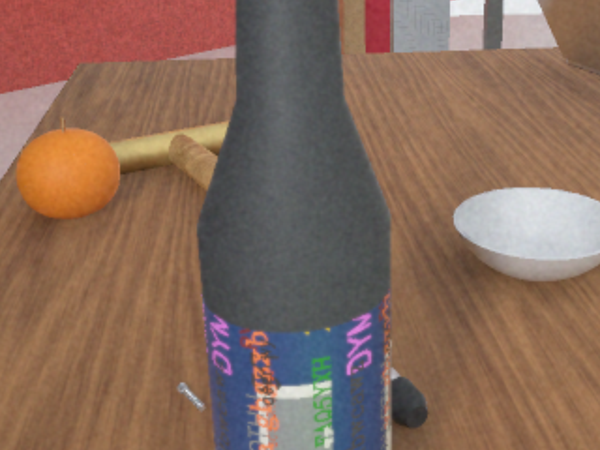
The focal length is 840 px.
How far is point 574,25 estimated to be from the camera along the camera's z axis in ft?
2.94

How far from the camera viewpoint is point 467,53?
103.8cm

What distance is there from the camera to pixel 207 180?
0.63 m

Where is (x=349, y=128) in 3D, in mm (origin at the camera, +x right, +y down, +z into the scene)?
(15, -29, 250)

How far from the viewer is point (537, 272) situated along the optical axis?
47.5cm

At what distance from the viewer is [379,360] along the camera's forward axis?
0.898 feet

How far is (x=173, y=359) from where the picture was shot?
456mm

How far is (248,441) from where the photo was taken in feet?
0.90

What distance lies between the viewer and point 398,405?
0.38 metres

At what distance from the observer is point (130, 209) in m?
0.63
